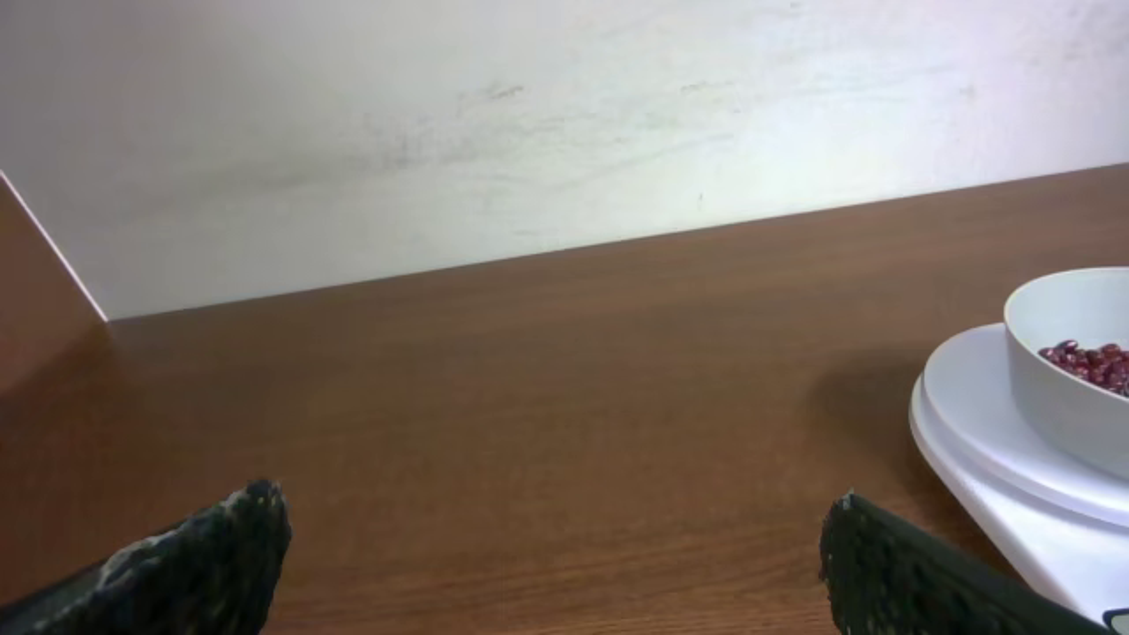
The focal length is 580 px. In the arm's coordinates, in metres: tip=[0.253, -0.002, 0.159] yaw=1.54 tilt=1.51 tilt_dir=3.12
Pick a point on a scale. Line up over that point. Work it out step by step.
Scale: at (1045, 501)
Spot straight below the gripper: below the image
Error right in the image ≈ 0.183 m
Error up in the image ≈ 0.107 m
Image right, in the arm's axes = (cos(yaw), sin(yaw)) = (cos(1.54), sin(1.54)) = (0.031, 1.000)
Image up, in the arm's axes = (-sin(yaw), cos(yaw)) = (-1.000, 0.031)
Move = error right * image right + error up * image up = 0.183 * (0.031, 1.000) + 0.107 * (-1.000, 0.031) = (-0.101, 0.186) m
New position = tip + move = (0.253, -0.002) + (-0.101, 0.186) = (0.152, 0.184) m
Length of the move = sqrt((-0.101)^2 + 0.186^2) = 0.212 m
Lined up to begin with (within 0.02 m)? 0.212 >= 0.02, so no
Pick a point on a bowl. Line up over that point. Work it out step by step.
Bowl: at (1068, 306)
Spot straight below the gripper: below the image
Error right in the image ≈ 0.240 m
Error up in the image ≈ 0.188 m
Image right, in the arm's axes = (cos(yaw), sin(yaw)) = (cos(1.54), sin(1.54)) = (0.031, 1.000)
Image up, in the arm's axes = (-sin(yaw), cos(yaw)) = (-1.000, 0.031)
Move = error right * image right + error up * image up = 0.240 * (0.031, 1.000) + 0.188 * (-1.000, 0.031) = (-0.181, 0.246) m
New position = tip + move = (0.253, -0.002) + (-0.181, 0.246) = (0.072, 0.244) m
Length of the move = sqrt((-0.181)^2 + 0.246^2) = 0.305 m
Lined up to begin with (within 0.02 m)? 0.305 >= 0.02, so no
